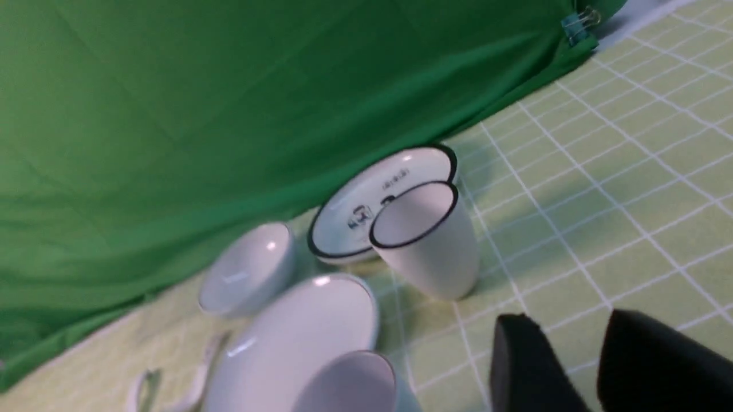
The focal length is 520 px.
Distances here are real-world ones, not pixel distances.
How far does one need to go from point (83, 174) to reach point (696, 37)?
745 mm

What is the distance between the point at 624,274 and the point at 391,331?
183 millimetres

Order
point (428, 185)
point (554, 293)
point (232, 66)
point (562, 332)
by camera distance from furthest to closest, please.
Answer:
1. point (232, 66)
2. point (428, 185)
3. point (554, 293)
4. point (562, 332)

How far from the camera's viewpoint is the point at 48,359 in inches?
32.50

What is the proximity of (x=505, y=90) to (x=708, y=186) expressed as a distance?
0.301m

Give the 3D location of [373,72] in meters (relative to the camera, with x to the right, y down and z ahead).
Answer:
(-0.004, -0.172, 0.626)

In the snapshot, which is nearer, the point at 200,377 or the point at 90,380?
the point at 200,377

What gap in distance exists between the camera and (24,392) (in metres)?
0.803

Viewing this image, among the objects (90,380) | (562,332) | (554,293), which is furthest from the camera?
(90,380)

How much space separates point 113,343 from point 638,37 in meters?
0.798

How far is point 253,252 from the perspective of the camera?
2.161ft

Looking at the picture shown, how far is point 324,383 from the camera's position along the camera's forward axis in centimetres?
31.3

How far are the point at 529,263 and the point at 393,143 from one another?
30.4 centimetres

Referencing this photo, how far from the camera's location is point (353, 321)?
17.85 inches

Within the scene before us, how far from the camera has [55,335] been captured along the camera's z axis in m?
0.813

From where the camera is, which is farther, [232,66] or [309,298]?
[232,66]

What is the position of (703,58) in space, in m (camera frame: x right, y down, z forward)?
(0.310, -0.149, 0.494)

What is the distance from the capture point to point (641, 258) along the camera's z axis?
1.148 ft

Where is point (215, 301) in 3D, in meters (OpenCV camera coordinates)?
(-0.190, 0.102, 0.614)

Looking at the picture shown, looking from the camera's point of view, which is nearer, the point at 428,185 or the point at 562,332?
the point at 562,332

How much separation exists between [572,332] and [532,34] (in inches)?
15.42

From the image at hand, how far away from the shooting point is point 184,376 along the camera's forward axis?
1.851ft

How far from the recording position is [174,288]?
0.776m
